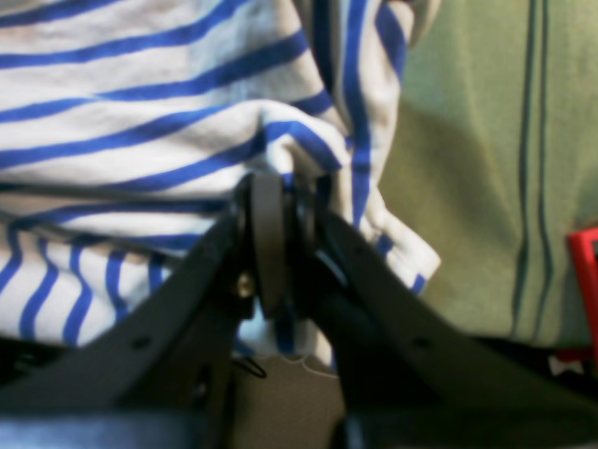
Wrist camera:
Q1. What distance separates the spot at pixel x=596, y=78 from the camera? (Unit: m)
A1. ~0.149 metres

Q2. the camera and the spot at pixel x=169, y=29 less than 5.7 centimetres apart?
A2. nope

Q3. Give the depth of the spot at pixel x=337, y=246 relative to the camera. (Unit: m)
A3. ~0.085 metres

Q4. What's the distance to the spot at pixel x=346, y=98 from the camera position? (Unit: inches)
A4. ~4.4 inches

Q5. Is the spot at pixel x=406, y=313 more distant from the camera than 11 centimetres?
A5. nope

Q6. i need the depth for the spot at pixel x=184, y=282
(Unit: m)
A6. ~0.073 metres

